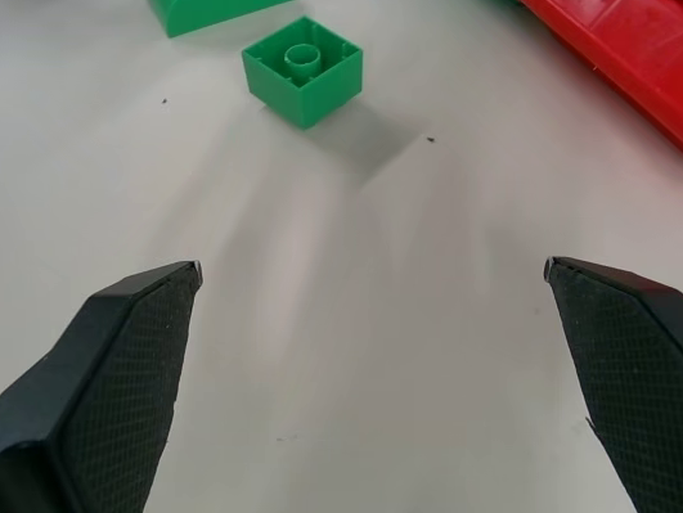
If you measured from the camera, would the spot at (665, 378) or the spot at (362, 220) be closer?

The spot at (665, 378).

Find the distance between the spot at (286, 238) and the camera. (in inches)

Approx. 6.8 in.

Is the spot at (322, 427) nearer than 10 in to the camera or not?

Yes.

